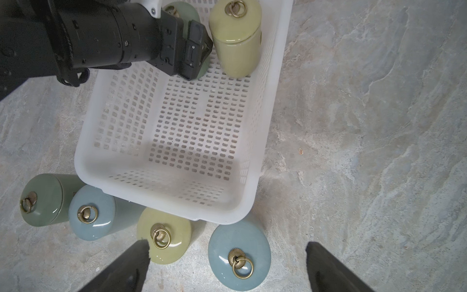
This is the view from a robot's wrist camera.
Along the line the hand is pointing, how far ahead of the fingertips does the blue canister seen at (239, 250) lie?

6.7 centimeters.

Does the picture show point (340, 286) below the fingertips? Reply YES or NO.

YES.

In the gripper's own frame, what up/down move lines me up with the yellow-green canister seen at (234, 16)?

Up: 14.7 centimeters.

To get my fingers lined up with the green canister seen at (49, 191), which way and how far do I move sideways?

Left: 28.7 centimeters.

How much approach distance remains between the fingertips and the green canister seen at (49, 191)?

14.5 centimeters.

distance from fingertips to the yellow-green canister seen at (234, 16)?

27.3 centimeters.

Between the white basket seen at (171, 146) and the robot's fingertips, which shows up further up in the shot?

The white basket seen at (171, 146).

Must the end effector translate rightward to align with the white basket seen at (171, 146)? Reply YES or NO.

NO.

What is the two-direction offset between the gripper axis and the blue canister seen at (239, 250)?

Right: 1.4 centimeters; down: 9.9 centimeters.

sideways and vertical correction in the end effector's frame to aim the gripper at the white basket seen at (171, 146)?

Left: 11.6 centimeters; down: 5.0 centimeters.

